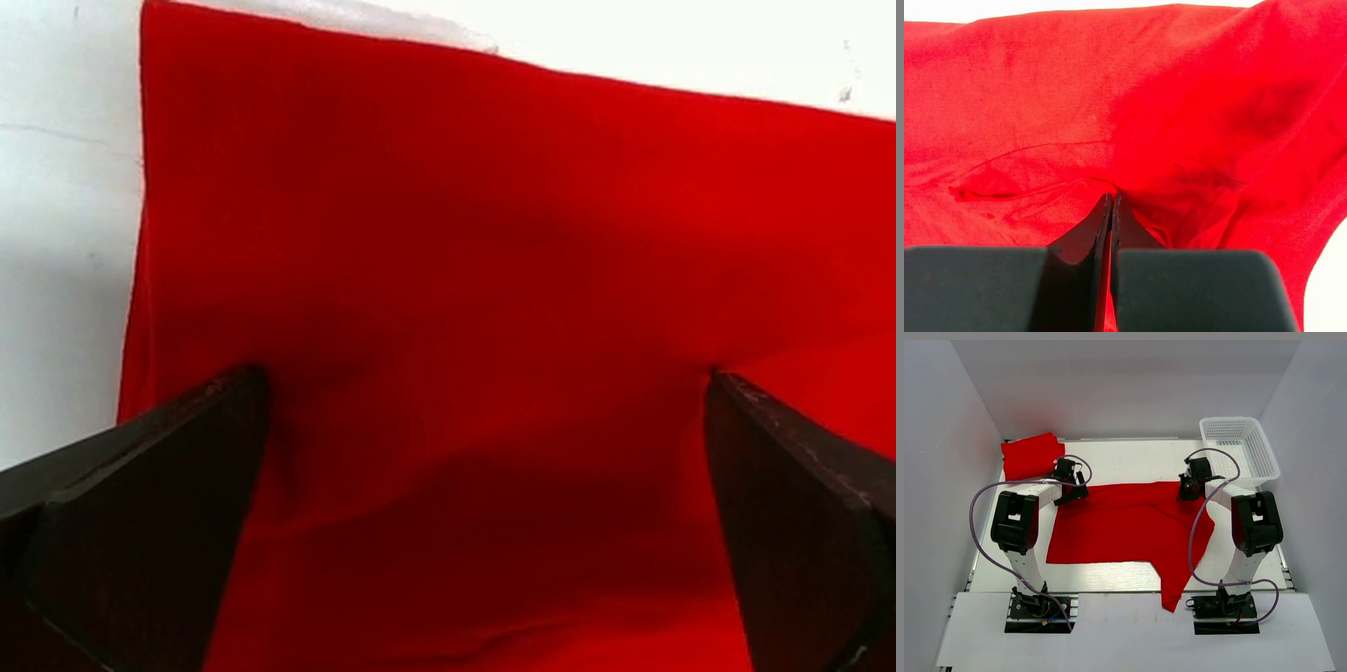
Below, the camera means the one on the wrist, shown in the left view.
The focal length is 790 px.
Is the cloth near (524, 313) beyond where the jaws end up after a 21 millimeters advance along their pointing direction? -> No
